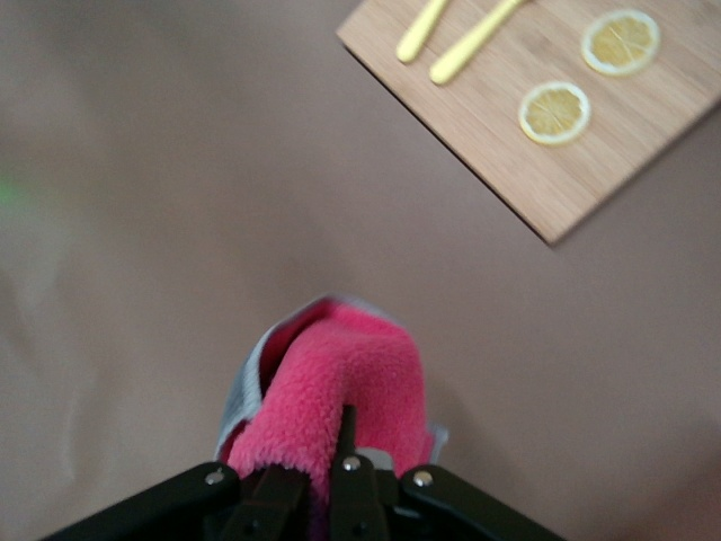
**How far are the point at (290, 43) and the point at (468, 432) from each other?
A: 0.911 m
B: 0.260 m
C: 0.487 m**
C

**What's the z-distance of the point at (481, 463) from the camera?
A: 0.202 m
B: 0.404 m
C: 0.808 m**
B

**In terms of distance to the camera, which is greater: the point at (73, 253) or the point at (634, 222)?
A: the point at (634, 222)
B: the point at (73, 253)**
B

**Please report the distance between the lens and the point at (290, 43).
A: 0.531 m
B: 1.650 m
C: 0.302 m
D: 0.936 m**
A

